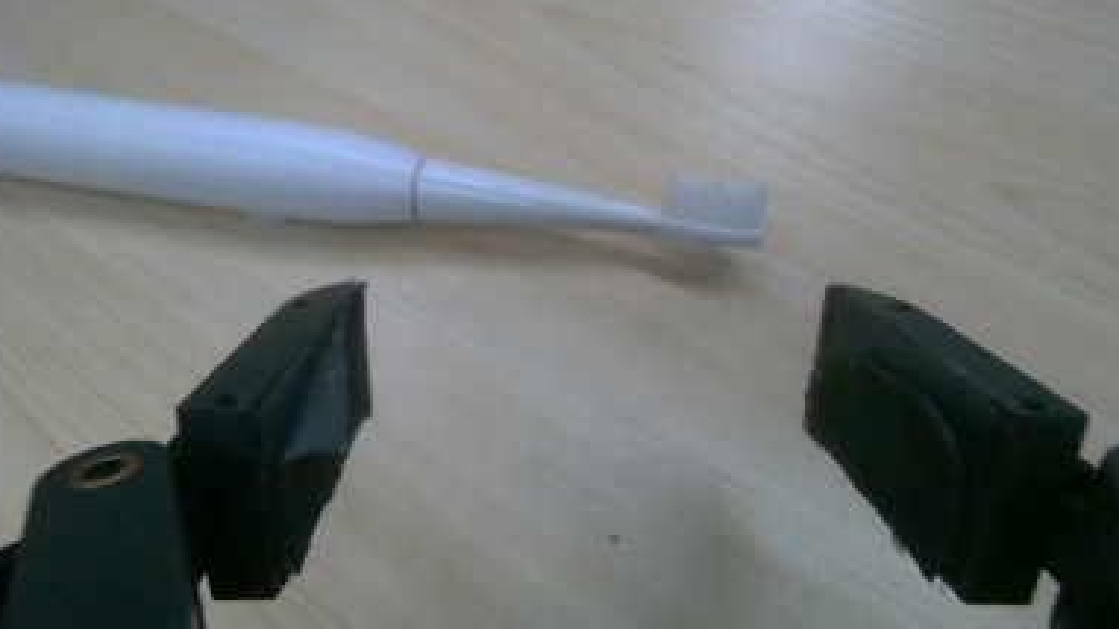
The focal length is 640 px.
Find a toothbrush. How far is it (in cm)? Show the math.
Pixel: (277, 169)
Edge pixels: (327, 219), (339, 129)
Size in the image = √((339 - 327)² + (219 - 129)²) = 91 px
True size ≈ 2.3 cm
Depth = focal length · true size / size in the image = 640 · 2.3 / 91 = 16.2 cm
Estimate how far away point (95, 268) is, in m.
0.164
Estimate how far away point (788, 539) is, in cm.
13.0
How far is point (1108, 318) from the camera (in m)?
0.154
